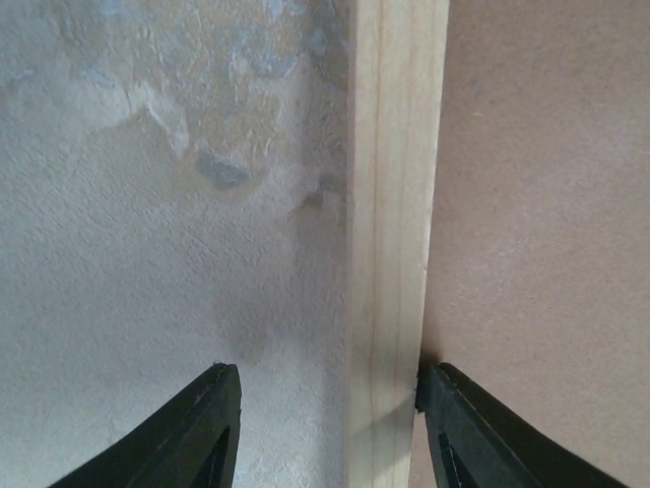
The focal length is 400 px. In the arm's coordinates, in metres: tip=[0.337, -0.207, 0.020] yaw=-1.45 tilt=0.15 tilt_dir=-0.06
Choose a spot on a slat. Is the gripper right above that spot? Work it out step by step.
Slat: at (391, 203)
Going straight down, the gripper lands at: (330, 364)
Gap right in the image ≈ 0.012 m
Gap up in the image ≈ 0.045 m
Image right, in the arm's axes = (cos(yaw), sin(yaw)) = (cos(-1.45), sin(-1.45)) = (0.121, -0.993)
Image up, in the arm's axes = (-sin(yaw), cos(yaw)) = (0.993, 0.121)
Move = gap right * image right + gap up * image up = 0.012 * (0.121, -0.993) + 0.045 * (0.993, 0.121) = (0.046, -0.006) m
Goal = tip + move = (0.337, -0.207) + (0.046, -0.006) = (0.383, -0.213) m
Length of the move = sqrt(0.046^2 + (-0.006)^2) = 0.046 m
Lined up (within 0.02 m)? 0.046 >= 0.02, so no
